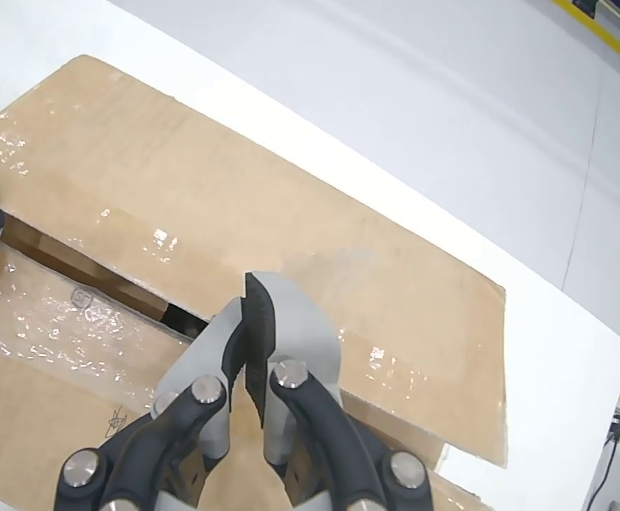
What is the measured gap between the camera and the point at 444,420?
7.27 inches

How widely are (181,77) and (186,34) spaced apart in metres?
0.860

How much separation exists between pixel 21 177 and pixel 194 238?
92mm

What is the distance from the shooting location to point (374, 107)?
48.55 inches

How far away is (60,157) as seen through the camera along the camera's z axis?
0.164m

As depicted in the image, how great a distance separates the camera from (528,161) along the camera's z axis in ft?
4.644

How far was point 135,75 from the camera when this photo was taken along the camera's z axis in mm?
380

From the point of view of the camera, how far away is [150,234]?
168 mm

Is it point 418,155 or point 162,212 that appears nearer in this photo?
point 162,212

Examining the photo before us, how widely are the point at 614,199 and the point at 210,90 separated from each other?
1.797 meters

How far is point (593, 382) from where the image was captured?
18.09 inches

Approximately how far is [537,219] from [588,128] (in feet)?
1.966

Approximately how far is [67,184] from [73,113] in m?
0.050

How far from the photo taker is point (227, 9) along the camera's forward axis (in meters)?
1.127

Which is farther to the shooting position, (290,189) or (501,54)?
(501,54)

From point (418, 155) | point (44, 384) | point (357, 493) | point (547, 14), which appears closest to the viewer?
point (357, 493)

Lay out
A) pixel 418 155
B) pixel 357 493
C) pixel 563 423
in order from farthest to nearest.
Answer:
pixel 418 155 > pixel 563 423 > pixel 357 493

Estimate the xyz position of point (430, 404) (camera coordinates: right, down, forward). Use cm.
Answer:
(6.4, 8.1, 18.6)

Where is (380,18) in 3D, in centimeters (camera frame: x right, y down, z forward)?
(26.6, -89.7, 134.1)

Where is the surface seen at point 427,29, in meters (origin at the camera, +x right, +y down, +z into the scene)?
(0.462, -0.886, 1.407)

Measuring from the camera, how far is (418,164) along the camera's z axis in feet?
4.068

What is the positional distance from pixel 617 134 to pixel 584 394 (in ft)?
5.706
